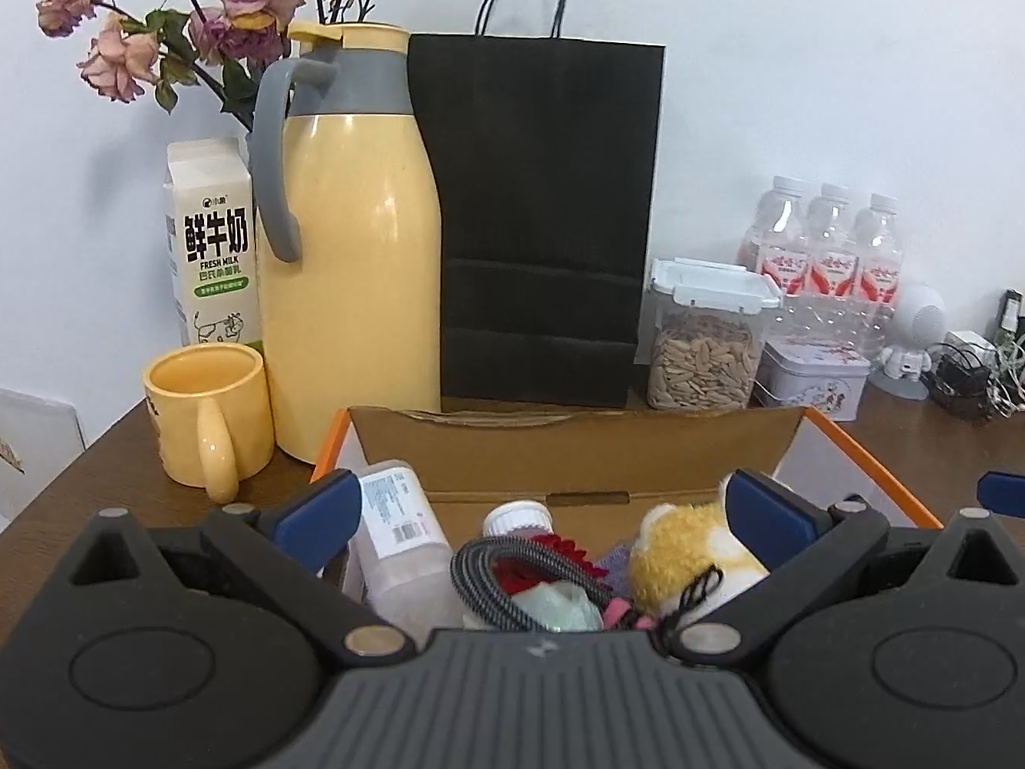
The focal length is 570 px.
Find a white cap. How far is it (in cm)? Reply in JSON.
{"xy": [525, 514], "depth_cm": 31.0}
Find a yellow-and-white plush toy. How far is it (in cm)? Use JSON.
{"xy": [678, 542], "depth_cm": 24.3}
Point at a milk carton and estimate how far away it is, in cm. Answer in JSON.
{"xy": [209, 206], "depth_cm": 41.4}
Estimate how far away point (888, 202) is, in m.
0.549
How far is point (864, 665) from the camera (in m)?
0.049
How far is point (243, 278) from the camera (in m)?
0.456
